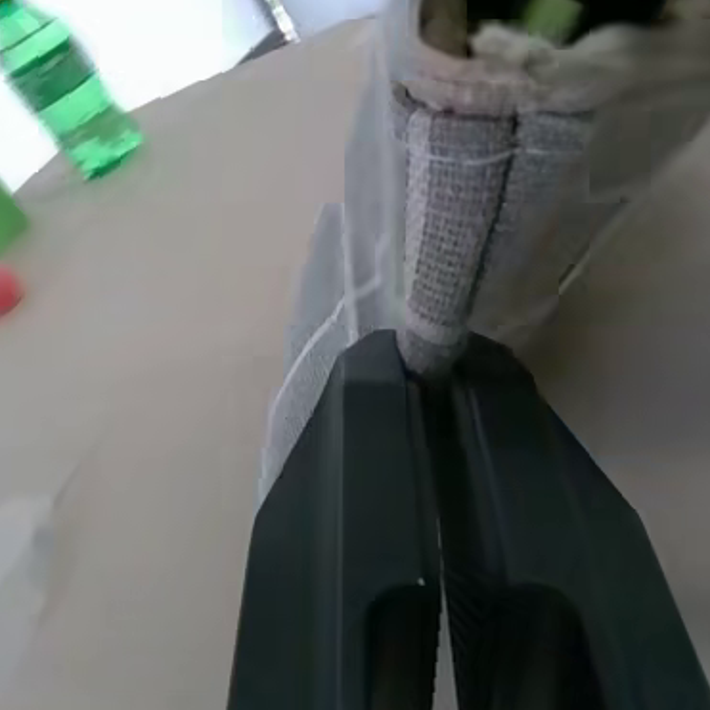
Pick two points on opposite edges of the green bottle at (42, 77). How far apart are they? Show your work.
Physical size ≈ 5.9 cm
Opposite edges: (20, 94), (80, 50)
Apparent size = √((80 − 20)² + (94 − 50)²) = 74 px
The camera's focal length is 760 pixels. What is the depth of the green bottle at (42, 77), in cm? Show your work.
Distance = focal length × physical size / apparent size = 760 × 5.9 / 74 = 60.6 cm
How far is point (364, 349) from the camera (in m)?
0.081
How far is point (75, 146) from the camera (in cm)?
61.9
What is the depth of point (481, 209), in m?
0.067
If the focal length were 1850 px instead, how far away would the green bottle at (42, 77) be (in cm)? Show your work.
Distance = focal length × physical size / apparent size = 1850 × 5.9 / 74 = 147.5 cm
